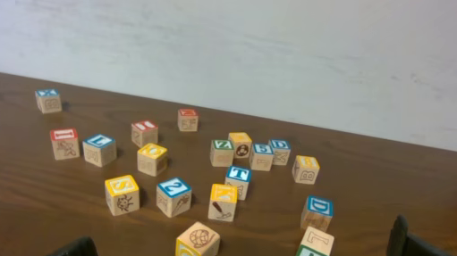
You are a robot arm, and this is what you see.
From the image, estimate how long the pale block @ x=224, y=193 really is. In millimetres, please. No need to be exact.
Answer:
About 40 millimeters.
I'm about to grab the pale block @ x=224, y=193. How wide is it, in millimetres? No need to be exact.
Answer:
About 28 millimeters.
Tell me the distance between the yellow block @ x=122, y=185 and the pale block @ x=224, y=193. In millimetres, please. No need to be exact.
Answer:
About 114 millimeters.
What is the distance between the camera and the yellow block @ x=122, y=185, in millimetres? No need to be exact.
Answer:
About 318 millimeters.
